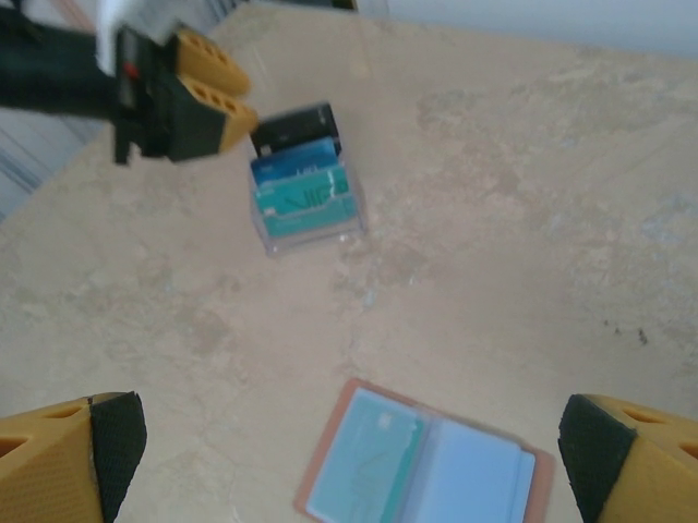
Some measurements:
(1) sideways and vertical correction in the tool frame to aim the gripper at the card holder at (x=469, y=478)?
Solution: right 82 millimetres, down 193 millimetres
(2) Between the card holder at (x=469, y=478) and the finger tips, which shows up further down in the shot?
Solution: the card holder at (x=469, y=478)
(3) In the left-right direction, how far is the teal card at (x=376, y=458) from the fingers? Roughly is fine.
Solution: right 20 millimetres
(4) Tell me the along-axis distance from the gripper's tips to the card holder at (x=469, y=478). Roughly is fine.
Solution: 125 millimetres
